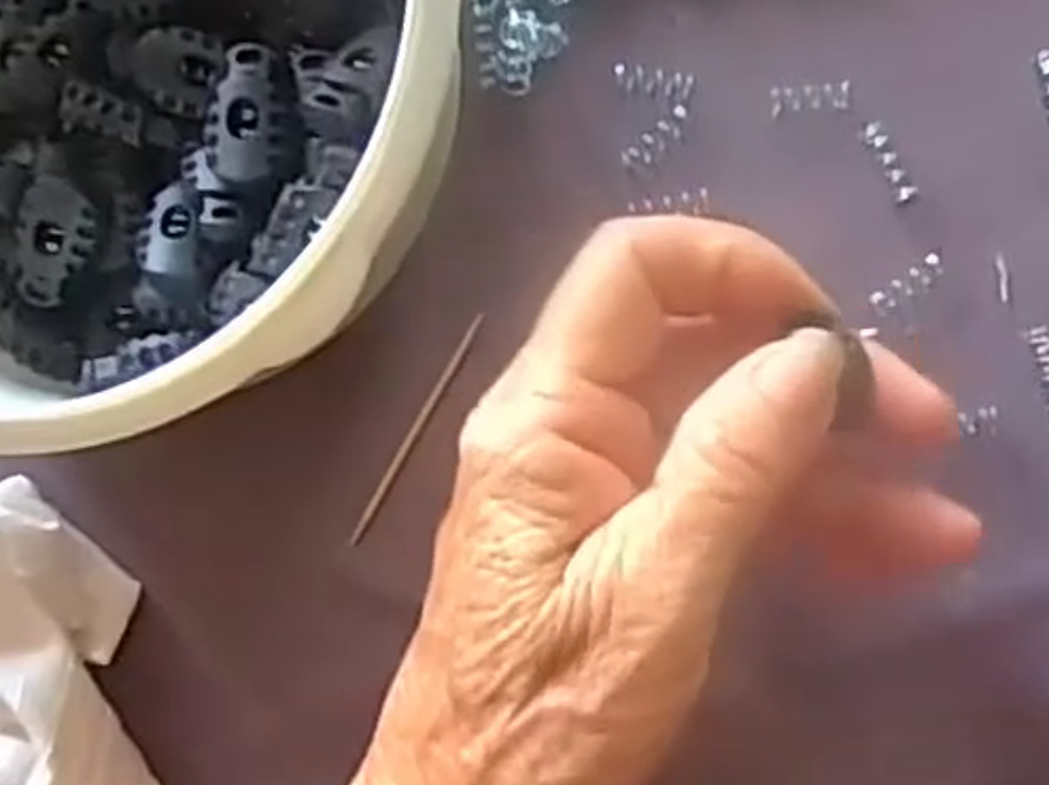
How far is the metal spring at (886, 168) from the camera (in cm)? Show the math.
Edges: (864, 120), (910, 205)
Real span ≈ 2.1 cm
Span in pixels = √((910 - 864)² + (205 - 120)²) = 97 px
Focal length ≈ 1290 px
Distance = focal length · real span / span in pixels = 1290 · 2.1 / 97 = 27.9 cm
